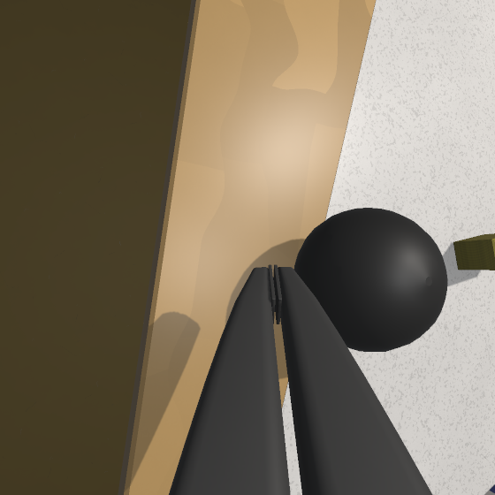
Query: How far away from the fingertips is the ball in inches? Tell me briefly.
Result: 1.5 in from the fingertips.
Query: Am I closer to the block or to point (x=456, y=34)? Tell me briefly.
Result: Go with the block.
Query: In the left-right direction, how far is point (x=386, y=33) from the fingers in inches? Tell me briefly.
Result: Around 3.4 in right.
